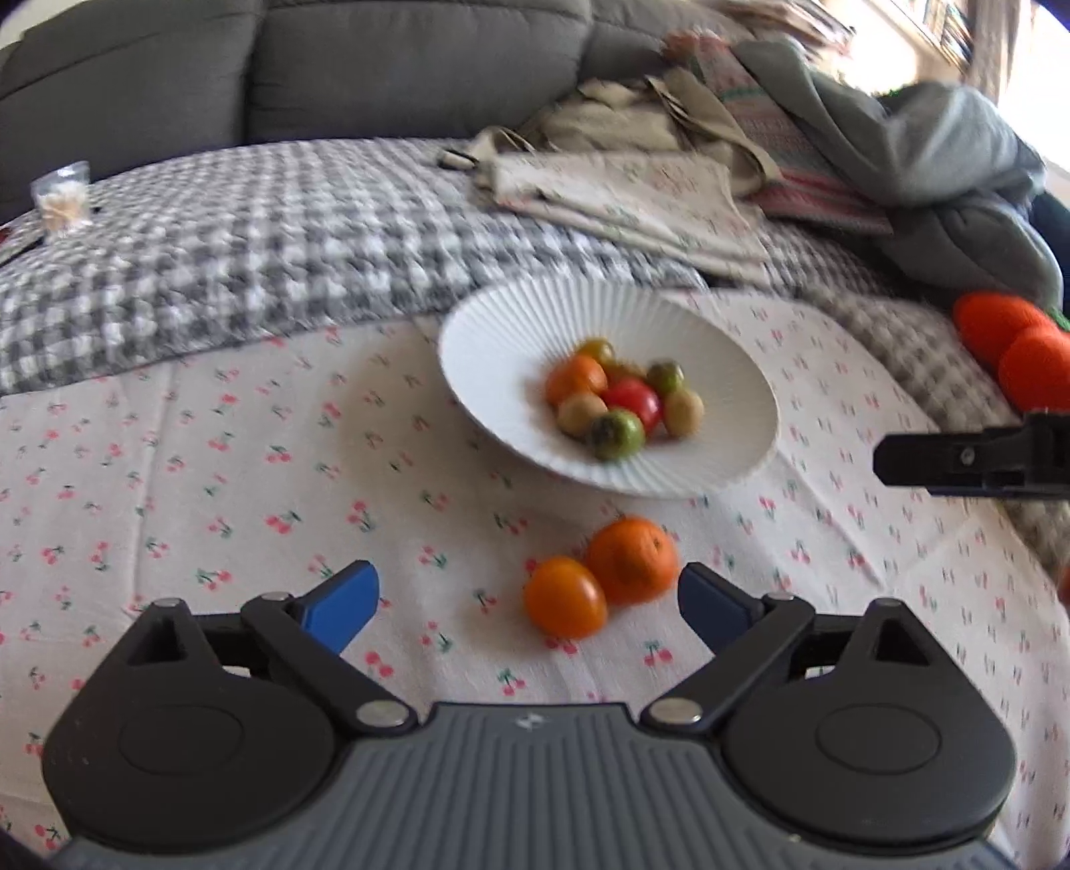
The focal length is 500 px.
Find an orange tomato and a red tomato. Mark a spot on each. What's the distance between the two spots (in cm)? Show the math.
Orange tomato: at (574, 375), depth ≈ 29.3 cm
Red tomato: at (629, 394), depth ≈ 28.5 cm
Difference across the image ≈ 3.4 cm
Depth difference = 29.3 - 28.5 = 0.8 cm
Total distance = √(difference across the image² + depth difference²) = √(3.4² + 0.8²) = 3.5 cm
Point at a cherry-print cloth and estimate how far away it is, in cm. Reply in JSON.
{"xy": [221, 478], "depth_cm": 24.1}
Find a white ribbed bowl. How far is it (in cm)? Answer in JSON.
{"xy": [499, 342], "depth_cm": 32.0}
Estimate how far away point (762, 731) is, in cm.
5.3
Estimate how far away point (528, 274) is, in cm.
39.2
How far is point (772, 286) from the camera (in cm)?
49.2
